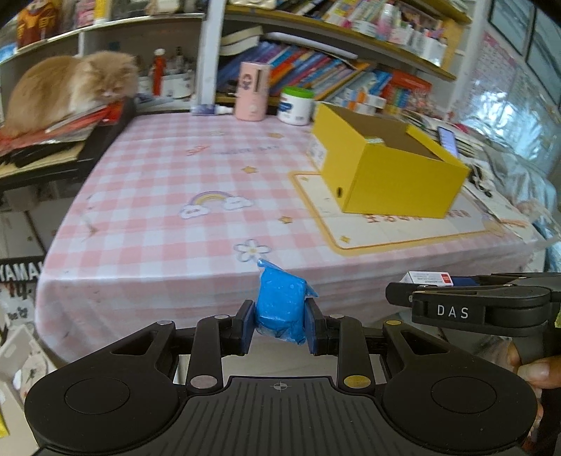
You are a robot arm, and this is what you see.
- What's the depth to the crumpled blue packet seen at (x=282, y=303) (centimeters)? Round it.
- Close to 14 cm.
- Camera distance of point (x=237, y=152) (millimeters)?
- 499 mm, roughly.
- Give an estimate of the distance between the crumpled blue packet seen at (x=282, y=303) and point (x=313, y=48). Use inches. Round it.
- They're about 34 in apart.
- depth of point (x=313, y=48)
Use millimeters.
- It's 690 mm away.
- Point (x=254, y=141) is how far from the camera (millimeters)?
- Estimated at 555 mm.
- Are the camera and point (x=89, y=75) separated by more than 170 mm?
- yep
